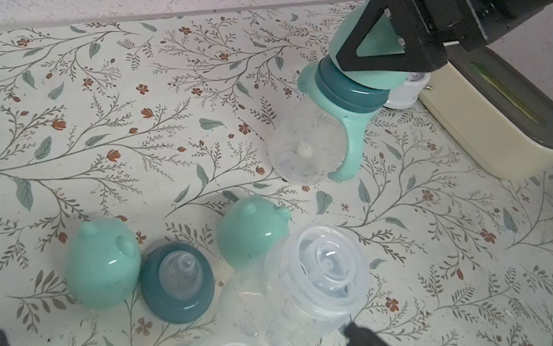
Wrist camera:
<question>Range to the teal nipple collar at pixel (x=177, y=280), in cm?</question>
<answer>It's 28.8 centimeters away.</answer>
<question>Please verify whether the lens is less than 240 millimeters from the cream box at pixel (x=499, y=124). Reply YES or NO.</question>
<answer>NO.</answer>
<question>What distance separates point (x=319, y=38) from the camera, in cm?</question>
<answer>About 61.5 centimeters from the camera.</answer>
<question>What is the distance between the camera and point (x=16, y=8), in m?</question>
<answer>Its depth is about 0.406 meters.</answer>
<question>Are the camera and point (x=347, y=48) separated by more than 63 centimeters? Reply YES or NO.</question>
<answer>NO.</answer>
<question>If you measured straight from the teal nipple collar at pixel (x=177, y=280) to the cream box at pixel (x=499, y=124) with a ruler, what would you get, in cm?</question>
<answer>My estimate is 46.4 centimeters.</answer>
